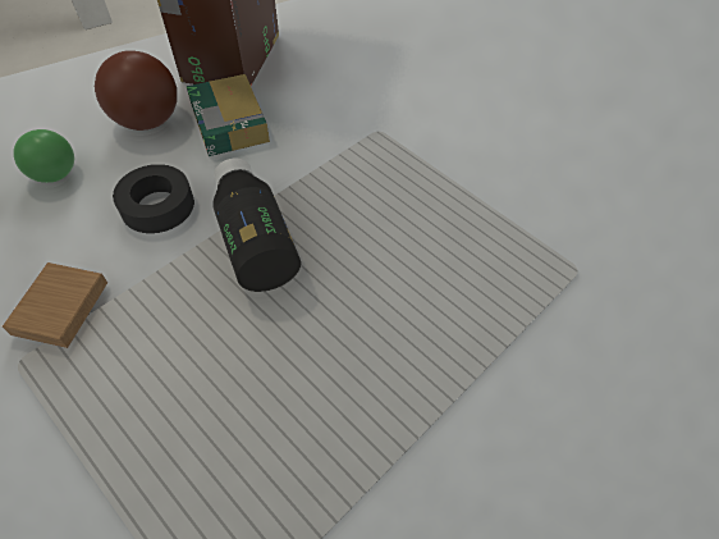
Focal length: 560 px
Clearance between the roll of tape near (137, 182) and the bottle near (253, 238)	0.8 inches
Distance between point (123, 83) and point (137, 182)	3.3 inches
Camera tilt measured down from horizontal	54 deg
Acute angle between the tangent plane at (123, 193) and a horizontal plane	2 deg
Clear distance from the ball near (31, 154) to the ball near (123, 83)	1.5 inches
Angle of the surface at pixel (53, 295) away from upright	90 deg
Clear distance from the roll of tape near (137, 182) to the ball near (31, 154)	1.9 inches
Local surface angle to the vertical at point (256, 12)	0 deg
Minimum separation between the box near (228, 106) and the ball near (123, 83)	0.4 inches
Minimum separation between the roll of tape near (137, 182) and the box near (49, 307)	2.0 inches
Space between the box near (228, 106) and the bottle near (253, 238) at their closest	2.1 inches
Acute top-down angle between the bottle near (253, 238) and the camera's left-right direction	68 deg
